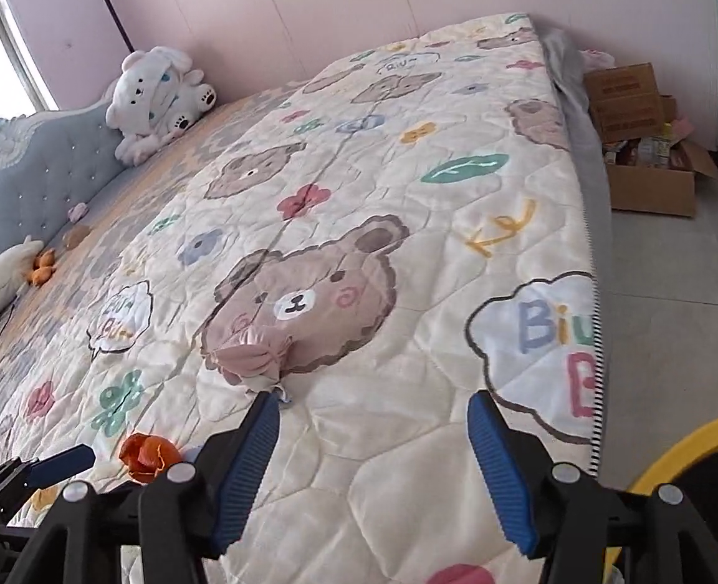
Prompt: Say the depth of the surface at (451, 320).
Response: 284mm

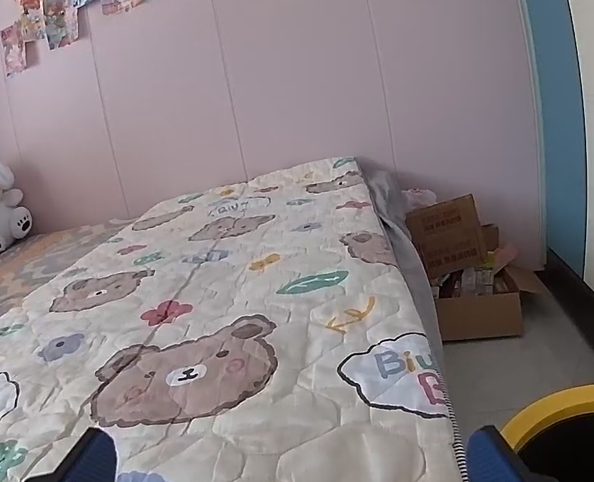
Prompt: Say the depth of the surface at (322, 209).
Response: 1107mm

